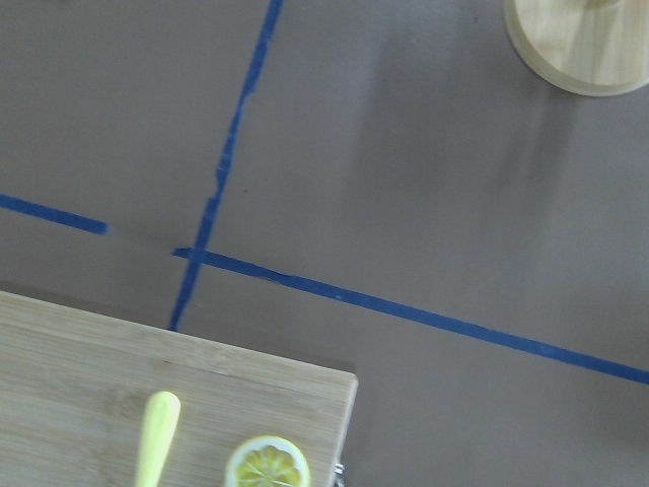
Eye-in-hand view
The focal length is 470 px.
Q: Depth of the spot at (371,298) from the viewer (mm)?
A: 362 millimetres
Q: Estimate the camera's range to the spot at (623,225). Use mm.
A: 367 millimetres
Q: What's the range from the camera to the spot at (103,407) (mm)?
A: 340 millimetres
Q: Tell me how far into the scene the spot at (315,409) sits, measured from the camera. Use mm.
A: 344 millimetres
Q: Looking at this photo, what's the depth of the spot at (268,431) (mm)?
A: 341 millimetres
